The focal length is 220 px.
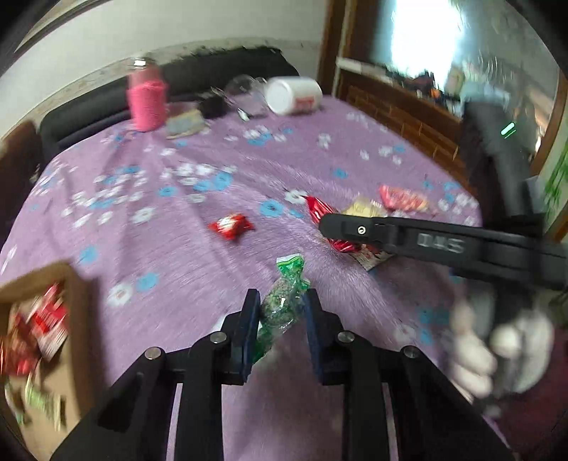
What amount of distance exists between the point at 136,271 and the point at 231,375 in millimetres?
161

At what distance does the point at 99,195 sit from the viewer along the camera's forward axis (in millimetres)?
231

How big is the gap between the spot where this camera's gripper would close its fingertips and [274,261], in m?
0.067

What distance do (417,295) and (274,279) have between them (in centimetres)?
14.3

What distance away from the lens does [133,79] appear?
27.8 cm

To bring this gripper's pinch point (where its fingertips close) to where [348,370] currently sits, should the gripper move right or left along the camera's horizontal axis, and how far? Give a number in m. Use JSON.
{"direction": "right", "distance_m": 0.024}

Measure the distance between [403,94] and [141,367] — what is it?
118.0cm

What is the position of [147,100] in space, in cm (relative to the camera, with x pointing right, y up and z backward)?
(-27.4, 28.3, -31.6)

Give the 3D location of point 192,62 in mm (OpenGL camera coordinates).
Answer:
(-541, 1071, -923)

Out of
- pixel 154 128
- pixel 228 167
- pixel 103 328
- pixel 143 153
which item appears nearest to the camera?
pixel 103 328

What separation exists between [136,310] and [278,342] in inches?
4.88

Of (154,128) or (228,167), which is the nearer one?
(228,167)

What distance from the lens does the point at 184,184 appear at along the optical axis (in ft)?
0.806

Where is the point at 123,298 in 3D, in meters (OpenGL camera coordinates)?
(-0.143, -0.054, -0.153)

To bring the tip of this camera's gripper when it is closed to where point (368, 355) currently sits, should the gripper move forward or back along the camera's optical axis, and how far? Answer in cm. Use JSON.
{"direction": "back", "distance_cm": 6.5}

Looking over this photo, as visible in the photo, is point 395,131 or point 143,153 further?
point 395,131

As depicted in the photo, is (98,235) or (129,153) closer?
(98,235)

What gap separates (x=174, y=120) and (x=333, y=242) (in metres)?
0.423

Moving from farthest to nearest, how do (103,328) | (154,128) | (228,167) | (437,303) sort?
1. (154,128)
2. (228,167)
3. (437,303)
4. (103,328)

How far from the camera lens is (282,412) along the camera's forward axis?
11.6 cm

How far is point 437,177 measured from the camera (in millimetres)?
329

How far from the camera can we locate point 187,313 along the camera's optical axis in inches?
6.17

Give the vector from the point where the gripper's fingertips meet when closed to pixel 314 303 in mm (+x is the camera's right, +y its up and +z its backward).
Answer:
(17, 3, 26)

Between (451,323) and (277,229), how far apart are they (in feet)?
0.693

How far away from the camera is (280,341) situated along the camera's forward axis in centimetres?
15.1

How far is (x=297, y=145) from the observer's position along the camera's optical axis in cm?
33.7

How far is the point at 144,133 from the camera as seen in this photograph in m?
0.358
